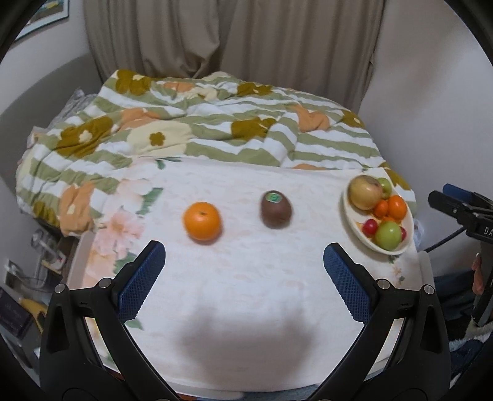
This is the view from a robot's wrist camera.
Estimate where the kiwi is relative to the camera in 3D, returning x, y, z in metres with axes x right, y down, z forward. [0.048, 0.034, 0.291]
